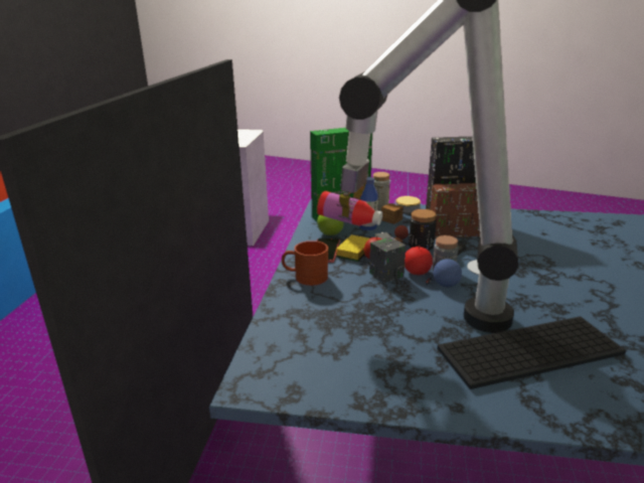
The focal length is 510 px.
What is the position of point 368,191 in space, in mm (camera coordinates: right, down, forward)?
(144, -153, 1564)

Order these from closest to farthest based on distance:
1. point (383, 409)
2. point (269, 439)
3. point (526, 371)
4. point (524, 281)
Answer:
point (383, 409) < point (526, 371) < point (524, 281) < point (269, 439)

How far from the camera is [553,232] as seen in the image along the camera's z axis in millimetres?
1584

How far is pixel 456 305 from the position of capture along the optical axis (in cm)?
121.7

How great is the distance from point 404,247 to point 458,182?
0.390 metres

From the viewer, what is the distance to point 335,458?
1.609 m

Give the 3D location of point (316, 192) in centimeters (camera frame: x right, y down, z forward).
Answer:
(-1.8, -15.6, 162.7)

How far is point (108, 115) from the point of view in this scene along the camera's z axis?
1.003 metres

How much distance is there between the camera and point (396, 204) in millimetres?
1748

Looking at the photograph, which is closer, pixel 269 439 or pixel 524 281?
pixel 524 281

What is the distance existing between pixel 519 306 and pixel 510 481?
2.149ft

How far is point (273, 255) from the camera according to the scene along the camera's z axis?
2.893 m

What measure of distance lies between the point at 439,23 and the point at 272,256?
2.090 meters

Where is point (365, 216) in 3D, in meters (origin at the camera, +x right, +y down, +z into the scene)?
(0.096, -0.054, 1.117)

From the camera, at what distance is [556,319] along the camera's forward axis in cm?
115.9

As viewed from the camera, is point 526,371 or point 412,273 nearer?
point 526,371

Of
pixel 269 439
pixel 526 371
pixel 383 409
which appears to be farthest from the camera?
pixel 269 439

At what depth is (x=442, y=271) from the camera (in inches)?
49.58

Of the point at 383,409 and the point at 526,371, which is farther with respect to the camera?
the point at 526,371

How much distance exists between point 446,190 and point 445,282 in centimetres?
34.5

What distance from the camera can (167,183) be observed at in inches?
50.33

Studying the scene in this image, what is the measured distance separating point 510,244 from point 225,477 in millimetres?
1105

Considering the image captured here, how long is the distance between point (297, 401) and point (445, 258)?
58.7cm
